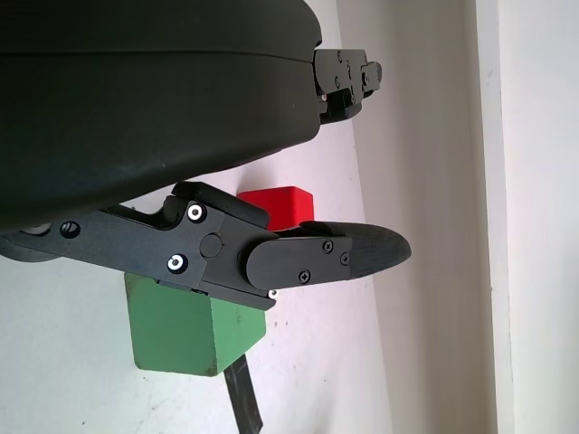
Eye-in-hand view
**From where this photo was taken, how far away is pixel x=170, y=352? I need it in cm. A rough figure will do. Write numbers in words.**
Sixteen centimetres

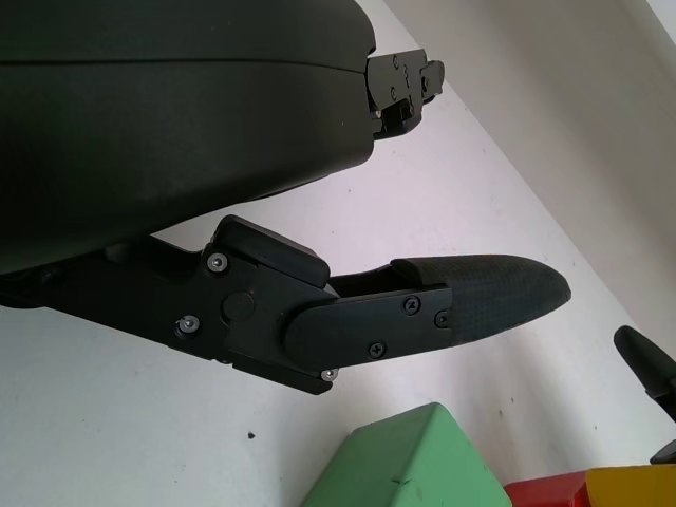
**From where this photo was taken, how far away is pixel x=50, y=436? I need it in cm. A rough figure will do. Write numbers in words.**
Ten centimetres

